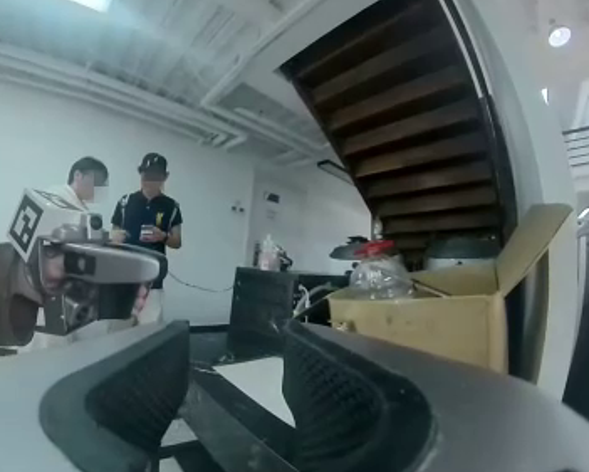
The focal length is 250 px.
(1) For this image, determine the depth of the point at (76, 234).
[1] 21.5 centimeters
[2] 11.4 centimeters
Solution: 1
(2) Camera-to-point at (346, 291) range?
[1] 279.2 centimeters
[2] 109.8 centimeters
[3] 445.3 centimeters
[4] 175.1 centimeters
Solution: 2
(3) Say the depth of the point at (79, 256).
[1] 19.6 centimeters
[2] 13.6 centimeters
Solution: 1
